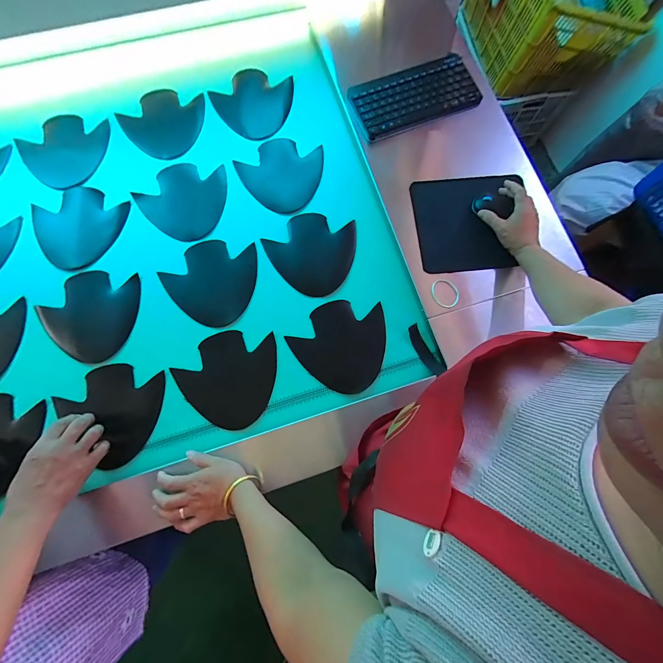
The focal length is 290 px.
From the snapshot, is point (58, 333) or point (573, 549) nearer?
point (573, 549)

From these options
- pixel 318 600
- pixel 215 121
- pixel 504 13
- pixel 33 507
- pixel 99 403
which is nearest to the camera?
pixel 318 600

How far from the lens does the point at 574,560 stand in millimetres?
129

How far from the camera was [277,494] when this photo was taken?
18.73 inches

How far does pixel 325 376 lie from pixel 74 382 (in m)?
0.478

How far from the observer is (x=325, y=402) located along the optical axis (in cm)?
56.1

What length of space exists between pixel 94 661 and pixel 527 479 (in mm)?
831

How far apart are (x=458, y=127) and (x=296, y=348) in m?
0.645

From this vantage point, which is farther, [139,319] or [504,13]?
[504,13]

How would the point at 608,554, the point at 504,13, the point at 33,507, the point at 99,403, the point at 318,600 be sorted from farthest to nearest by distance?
the point at 504,13 → the point at 99,403 → the point at 33,507 → the point at 318,600 → the point at 608,554

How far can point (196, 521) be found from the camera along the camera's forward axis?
18.55 inches

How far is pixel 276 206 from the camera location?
0.668 m

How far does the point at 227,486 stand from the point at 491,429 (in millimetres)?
421

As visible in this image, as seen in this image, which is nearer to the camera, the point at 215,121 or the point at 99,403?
the point at 99,403

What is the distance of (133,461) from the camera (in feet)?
1.735

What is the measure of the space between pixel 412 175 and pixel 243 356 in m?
0.638

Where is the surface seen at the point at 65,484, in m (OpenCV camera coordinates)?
(-0.412, 0.237, 0.455)

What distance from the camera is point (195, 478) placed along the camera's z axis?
1.547ft

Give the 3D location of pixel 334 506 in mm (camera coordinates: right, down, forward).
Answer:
(5, 289, 486)

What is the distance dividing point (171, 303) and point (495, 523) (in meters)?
0.625

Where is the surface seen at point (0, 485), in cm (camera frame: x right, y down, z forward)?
(-58.8, 27.5, 52.3)

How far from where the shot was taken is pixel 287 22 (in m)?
0.781

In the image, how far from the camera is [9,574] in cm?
37.4
